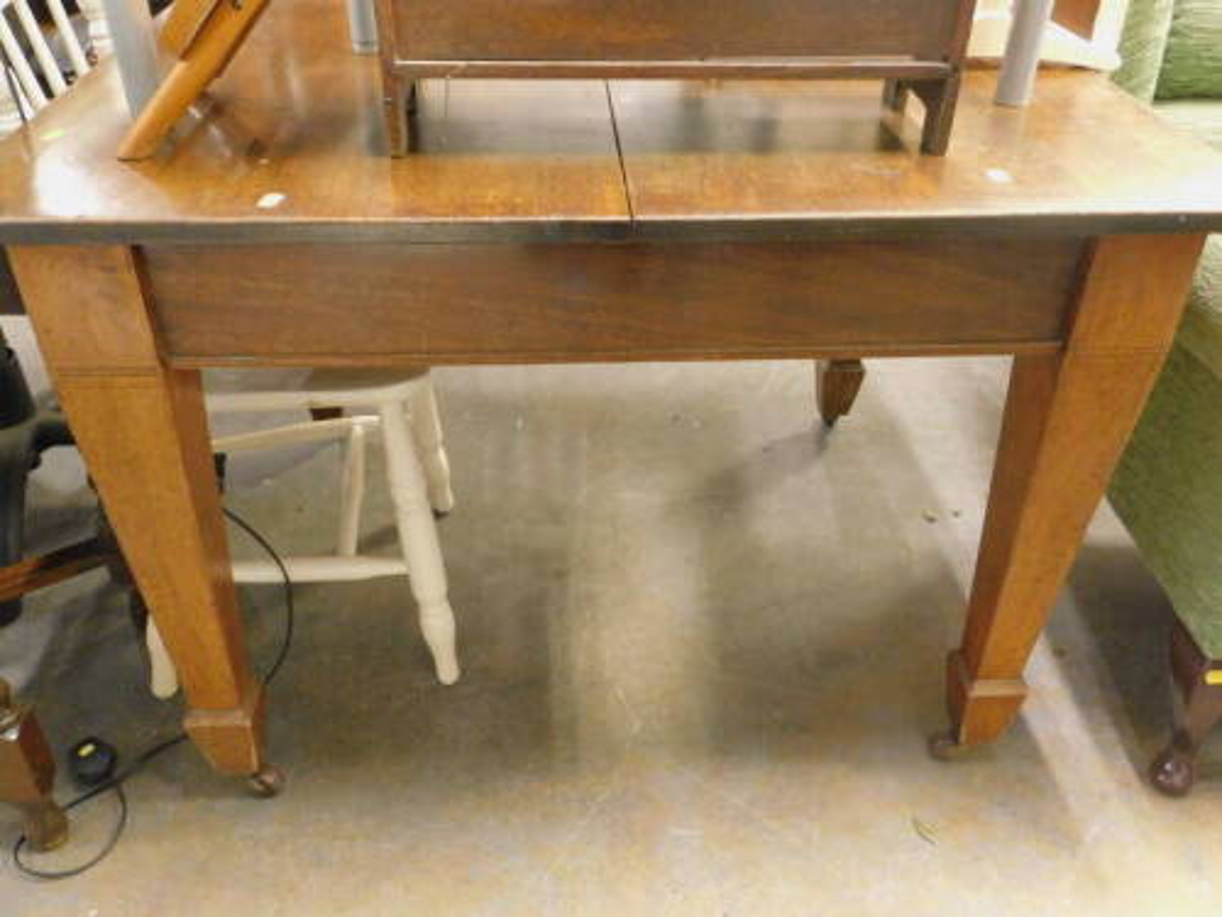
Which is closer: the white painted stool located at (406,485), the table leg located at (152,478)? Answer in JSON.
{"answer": "table leg"}
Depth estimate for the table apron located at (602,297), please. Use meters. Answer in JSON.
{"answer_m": 1.450}
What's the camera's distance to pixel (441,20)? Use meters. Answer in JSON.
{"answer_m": 1.409}
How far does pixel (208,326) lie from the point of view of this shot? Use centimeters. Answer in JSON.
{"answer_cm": 145.4}
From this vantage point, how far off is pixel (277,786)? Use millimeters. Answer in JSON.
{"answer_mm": 1835}
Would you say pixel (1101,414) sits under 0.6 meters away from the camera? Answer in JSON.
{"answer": false}
